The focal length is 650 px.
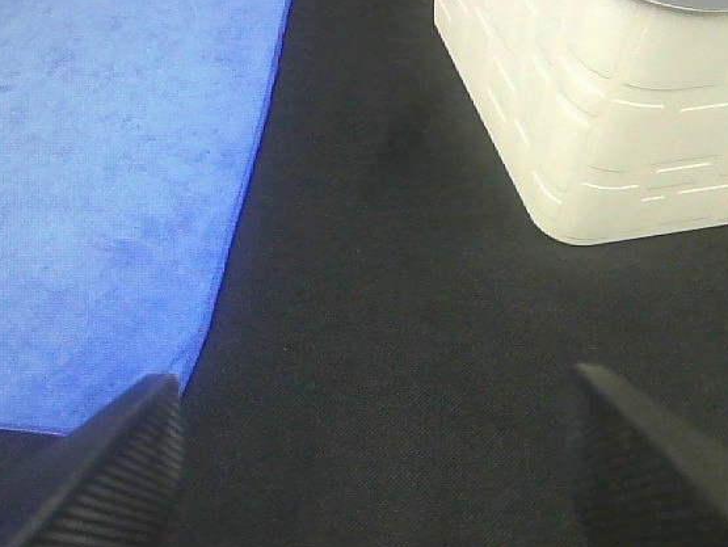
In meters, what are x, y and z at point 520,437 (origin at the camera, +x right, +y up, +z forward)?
(0.081, -0.084, 0.343)

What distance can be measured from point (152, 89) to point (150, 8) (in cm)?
9.5

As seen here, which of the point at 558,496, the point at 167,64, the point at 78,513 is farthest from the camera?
the point at 167,64

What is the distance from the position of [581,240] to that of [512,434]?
134 mm

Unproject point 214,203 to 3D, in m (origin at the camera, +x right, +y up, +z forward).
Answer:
(-0.098, 0.046, 0.430)

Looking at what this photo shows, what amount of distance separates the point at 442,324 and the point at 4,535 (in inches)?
12.60

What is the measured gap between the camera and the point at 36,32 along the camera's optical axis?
51.2 cm

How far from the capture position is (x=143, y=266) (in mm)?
405

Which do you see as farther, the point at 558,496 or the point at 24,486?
the point at 558,496

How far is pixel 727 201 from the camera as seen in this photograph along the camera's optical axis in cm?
38.9

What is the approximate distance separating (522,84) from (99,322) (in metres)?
0.283

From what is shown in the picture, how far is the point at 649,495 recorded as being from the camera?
0.298ft

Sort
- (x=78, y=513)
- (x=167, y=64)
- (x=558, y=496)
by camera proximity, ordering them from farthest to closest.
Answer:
(x=167, y=64) → (x=558, y=496) → (x=78, y=513)

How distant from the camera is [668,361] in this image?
0.370m

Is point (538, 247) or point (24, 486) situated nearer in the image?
point (24, 486)

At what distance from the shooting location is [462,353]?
37.0cm

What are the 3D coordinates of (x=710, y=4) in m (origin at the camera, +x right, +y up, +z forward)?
(0.133, 0.104, 0.250)

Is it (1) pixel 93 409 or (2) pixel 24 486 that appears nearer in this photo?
(2) pixel 24 486

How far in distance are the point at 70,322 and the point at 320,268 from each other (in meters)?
0.148

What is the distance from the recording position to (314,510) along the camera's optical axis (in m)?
0.321

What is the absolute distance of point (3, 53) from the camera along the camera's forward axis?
0.499 metres

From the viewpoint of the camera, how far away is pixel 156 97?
47.8 cm

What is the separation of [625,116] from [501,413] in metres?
0.162
